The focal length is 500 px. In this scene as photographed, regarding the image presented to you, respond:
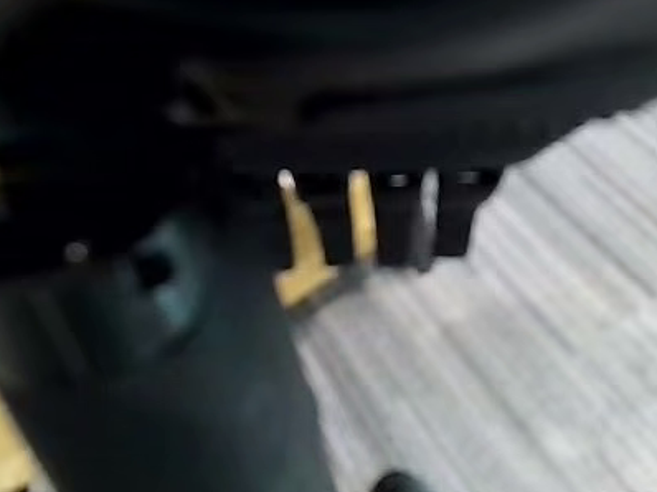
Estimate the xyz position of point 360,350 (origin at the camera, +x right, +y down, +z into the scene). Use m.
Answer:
(0.041, 0.127, 0.597)

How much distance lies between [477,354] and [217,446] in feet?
1.71

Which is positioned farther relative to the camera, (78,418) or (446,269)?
(446,269)

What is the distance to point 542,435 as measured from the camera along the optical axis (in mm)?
496

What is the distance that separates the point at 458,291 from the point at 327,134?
0.56 m

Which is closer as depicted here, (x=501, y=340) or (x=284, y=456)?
(x=284, y=456)

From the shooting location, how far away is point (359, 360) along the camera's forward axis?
0.59m

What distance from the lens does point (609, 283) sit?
53.8 centimetres

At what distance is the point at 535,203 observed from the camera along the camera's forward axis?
61.0 cm

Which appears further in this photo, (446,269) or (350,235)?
(446,269)

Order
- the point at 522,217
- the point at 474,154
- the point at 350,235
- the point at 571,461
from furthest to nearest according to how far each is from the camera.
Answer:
1. the point at 522,217
2. the point at 571,461
3. the point at 350,235
4. the point at 474,154

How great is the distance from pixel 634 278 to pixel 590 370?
0.12 meters

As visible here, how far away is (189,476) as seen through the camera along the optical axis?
76 mm

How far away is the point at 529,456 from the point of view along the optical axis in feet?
1.61

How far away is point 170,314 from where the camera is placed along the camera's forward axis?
0.218ft

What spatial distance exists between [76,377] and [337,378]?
54.8 cm

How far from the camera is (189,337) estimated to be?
0.225 ft

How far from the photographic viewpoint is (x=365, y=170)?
73 millimetres

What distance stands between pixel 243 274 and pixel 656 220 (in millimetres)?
626

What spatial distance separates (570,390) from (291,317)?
34.6 cm

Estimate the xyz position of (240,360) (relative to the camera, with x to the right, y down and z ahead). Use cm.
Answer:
(-1.3, 1.7, 7.5)

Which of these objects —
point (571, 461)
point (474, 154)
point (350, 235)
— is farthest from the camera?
point (571, 461)

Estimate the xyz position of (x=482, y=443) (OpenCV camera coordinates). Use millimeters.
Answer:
(167, 213, 511)
